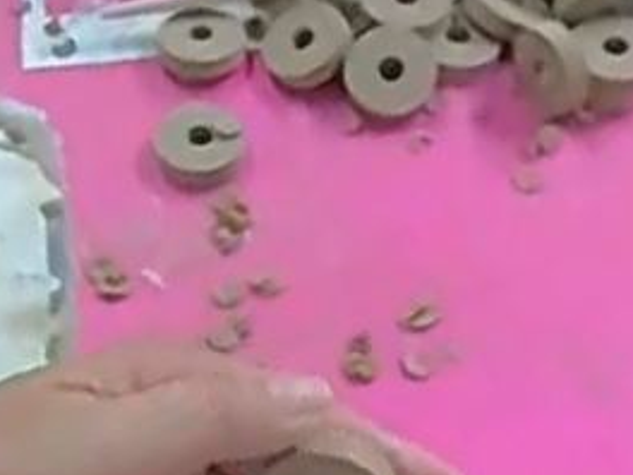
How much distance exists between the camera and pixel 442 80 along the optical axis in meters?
0.56

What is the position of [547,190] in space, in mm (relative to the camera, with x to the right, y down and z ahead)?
(85, -18, 534)

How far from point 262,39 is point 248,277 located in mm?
113

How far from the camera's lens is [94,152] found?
0.55m

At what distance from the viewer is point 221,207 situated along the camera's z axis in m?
0.52

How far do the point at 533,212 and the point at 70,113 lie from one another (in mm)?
183

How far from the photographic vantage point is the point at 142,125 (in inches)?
21.65

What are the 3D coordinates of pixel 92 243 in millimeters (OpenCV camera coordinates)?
(-82, 2, 516)

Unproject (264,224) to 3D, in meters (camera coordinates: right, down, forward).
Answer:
(-0.019, -0.005, 0.520)

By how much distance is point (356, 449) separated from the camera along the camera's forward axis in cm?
36.8

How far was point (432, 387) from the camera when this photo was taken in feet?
1.60

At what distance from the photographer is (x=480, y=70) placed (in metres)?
0.56

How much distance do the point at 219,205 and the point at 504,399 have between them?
12.4cm

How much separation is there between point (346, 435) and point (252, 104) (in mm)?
218

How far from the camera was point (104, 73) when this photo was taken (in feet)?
1.86

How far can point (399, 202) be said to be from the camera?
1.726ft

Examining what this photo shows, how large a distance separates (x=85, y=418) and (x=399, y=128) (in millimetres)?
239

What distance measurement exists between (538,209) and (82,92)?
18.4 centimetres
